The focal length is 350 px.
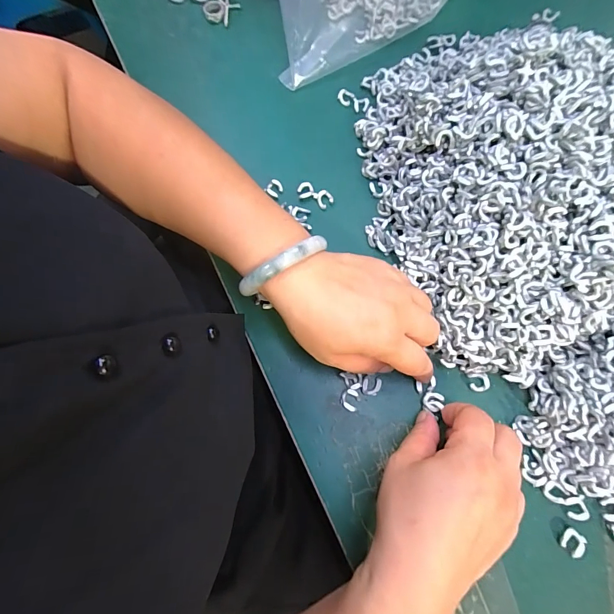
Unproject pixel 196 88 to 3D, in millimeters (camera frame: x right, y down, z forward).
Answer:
(-114, -227, 366)

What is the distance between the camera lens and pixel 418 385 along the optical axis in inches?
10.73

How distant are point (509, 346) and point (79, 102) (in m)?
0.328

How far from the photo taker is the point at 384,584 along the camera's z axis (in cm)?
18.1

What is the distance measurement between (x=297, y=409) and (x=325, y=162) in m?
0.227

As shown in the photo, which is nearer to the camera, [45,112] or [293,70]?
[45,112]

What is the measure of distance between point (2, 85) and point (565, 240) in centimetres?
35.9

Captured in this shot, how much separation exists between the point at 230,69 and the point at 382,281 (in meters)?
0.296

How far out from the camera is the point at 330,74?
0.357 m

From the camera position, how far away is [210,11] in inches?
14.81

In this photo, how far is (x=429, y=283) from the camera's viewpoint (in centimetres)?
27.1

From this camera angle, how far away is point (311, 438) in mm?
268

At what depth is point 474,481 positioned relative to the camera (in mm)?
190

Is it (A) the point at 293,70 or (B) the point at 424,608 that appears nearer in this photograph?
(B) the point at 424,608

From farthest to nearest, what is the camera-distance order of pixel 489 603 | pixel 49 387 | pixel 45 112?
pixel 489 603 > pixel 45 112 > pixel 49 387

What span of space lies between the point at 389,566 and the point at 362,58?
1.412 feet

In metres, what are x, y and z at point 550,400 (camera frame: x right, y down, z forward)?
(0.175, 0.067, 0.254)

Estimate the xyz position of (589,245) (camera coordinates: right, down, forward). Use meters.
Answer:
(0.199, -0.044, 0.249)

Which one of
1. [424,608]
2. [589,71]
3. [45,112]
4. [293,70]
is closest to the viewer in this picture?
[424,608]

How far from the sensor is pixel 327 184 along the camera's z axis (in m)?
0.324

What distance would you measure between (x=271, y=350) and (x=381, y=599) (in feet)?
0.562

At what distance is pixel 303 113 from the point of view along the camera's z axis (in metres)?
0.352

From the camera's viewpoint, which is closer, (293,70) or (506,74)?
(506,74)
